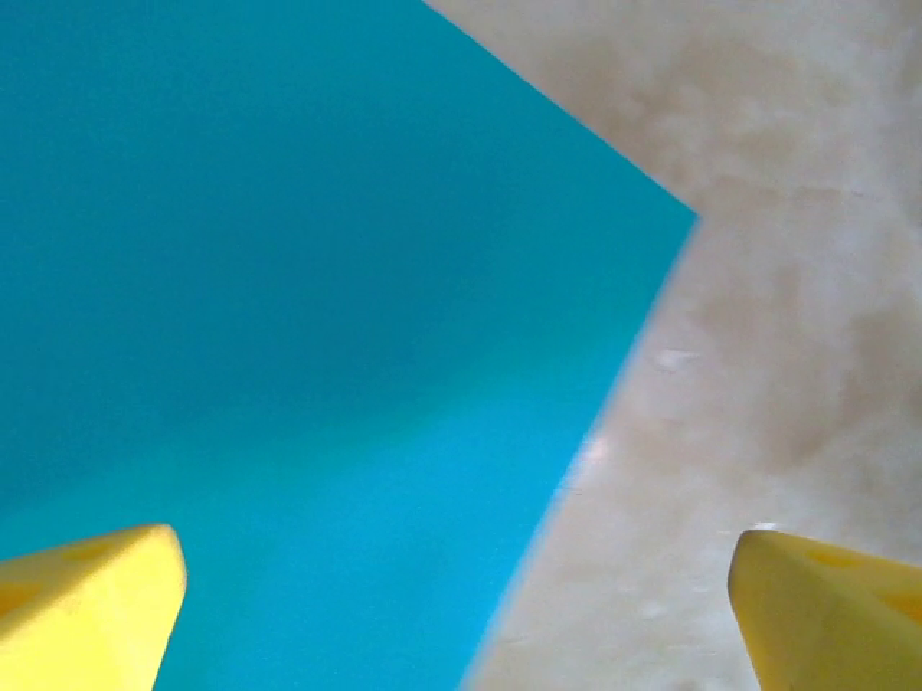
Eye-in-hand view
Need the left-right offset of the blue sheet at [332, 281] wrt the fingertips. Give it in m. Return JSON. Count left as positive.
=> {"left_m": 0.029}
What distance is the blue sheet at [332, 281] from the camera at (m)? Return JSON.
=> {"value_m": 0.134}
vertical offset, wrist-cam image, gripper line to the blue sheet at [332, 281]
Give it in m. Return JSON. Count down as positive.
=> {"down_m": -0.028}
